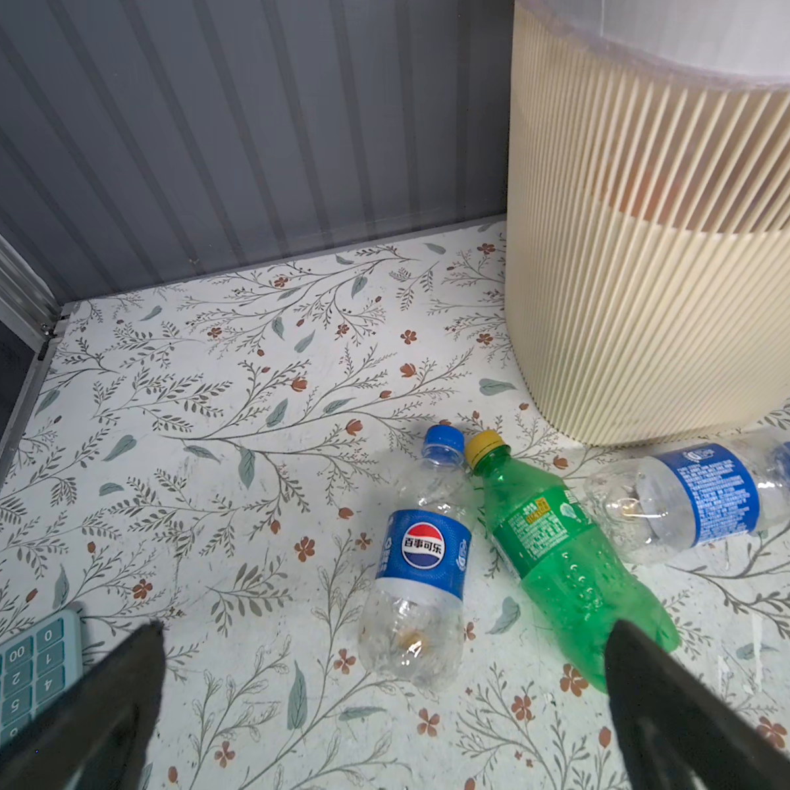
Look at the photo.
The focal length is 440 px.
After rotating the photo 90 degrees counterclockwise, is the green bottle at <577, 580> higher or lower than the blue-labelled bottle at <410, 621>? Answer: Higher
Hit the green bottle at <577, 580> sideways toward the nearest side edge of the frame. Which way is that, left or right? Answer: Right
